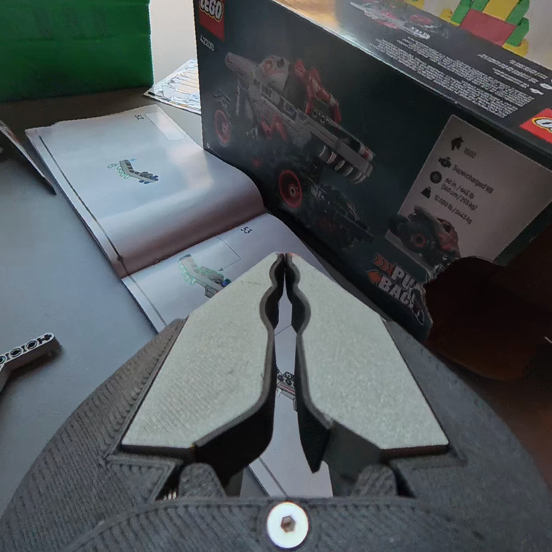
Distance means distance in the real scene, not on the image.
The direct distance between pixel column 10, row 355 and pixel column 65, row 165 works out to 17 cm.
Between pixel column 479, row 419 and pixel column 499, row 300, the one that lies farther from the camera is pixel column 499, row 300.
Between pixel column 541, row 63 and pixel column 345, row 332, the one that comes first in depth is pixel column 345, row 332.
In this image, the depth of pixel column 65, row 165 is roughly 29 cm.
Between pixel column 370, row 414 and pixel column 10, row 355, the one that lies farther from the camera is pixel column 10, row 355.
The distance from pixel column 479, row 419 to pixel column 370, row 414 is 2 cm.
The distance from pixel column 499, row 300 to pixel column 541, row 63 is 17 cm.
